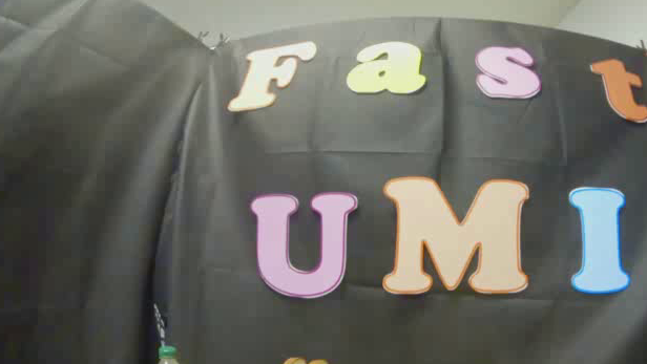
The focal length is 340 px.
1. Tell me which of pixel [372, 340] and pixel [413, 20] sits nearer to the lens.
pixel [372, 340]
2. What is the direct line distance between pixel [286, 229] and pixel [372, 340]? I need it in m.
0.367
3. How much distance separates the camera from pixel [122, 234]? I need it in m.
0.860
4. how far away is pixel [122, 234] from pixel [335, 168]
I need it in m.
0.633
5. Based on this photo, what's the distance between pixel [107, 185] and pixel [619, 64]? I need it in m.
1.546
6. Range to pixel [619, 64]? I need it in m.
0.706
